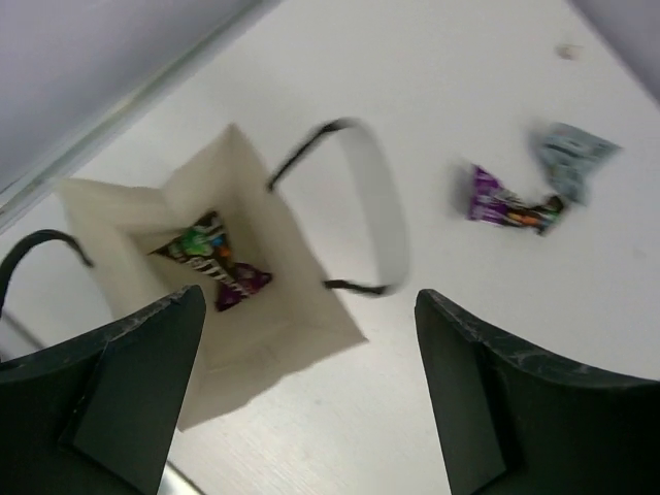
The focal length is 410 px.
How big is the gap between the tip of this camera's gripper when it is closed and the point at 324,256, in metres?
0.273

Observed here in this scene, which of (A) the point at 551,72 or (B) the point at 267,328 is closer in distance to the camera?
(B) the point at 267,328

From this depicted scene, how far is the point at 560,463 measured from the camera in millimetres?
62

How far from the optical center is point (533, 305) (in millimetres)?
461

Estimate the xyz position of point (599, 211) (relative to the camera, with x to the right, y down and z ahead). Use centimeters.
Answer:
(33.7, -4.8, 48.7)

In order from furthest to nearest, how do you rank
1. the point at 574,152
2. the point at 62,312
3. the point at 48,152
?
the point at 574,152 > the point at 48,152 > the point at 62,312

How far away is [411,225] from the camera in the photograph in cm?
44.2

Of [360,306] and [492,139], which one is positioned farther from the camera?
[492,139]

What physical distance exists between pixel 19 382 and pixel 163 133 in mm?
382

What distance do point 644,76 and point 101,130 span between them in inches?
25.83

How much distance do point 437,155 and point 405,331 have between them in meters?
0.199

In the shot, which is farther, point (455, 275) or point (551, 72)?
point (551, 72)

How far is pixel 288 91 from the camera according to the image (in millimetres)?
429

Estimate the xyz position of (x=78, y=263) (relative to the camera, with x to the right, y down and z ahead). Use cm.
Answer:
(-22.9, 1.1, 37.9)

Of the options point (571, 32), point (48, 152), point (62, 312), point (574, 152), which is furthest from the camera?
point (571, 32)

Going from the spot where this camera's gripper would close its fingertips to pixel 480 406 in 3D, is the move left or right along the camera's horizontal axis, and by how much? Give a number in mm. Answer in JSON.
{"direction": "right", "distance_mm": 40}

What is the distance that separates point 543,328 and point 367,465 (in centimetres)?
25.0

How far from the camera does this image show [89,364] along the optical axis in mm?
81

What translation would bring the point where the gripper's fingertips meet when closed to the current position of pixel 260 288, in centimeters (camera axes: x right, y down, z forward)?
(-5.6, 1.9, 25.1)

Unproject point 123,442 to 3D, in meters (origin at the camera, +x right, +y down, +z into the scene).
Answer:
(-0.047, 0.045, 0.094)

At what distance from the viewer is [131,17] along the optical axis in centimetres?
34.9

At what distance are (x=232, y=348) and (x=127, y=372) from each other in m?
0.303

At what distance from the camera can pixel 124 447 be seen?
0.309 ft

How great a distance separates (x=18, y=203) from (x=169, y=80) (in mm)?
192

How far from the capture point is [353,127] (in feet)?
1.439

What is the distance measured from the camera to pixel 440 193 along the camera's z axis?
0.451 m

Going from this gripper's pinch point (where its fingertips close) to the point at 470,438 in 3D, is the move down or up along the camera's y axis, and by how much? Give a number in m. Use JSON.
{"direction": "down", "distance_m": 0.027}
